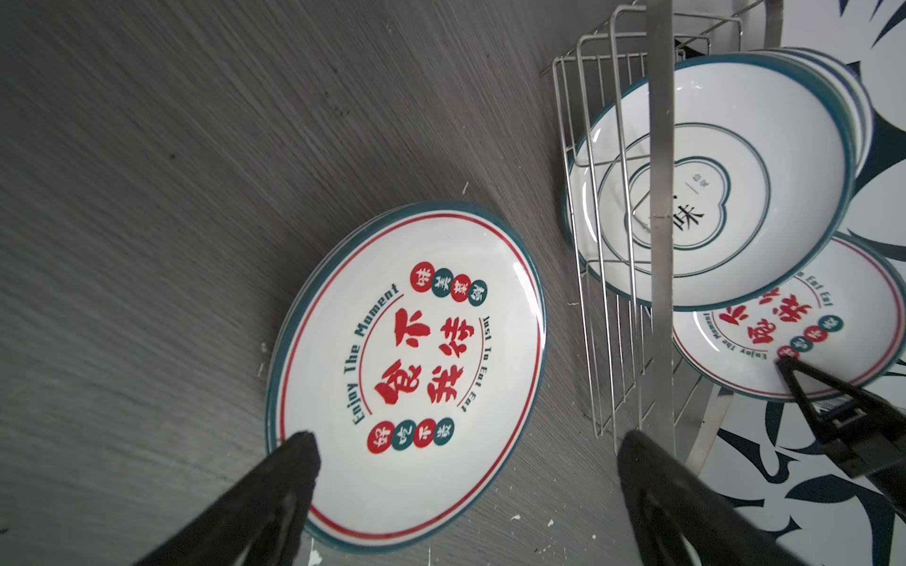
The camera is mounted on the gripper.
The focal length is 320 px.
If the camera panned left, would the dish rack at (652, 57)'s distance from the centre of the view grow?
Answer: yes
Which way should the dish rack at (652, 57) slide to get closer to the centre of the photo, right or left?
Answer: left
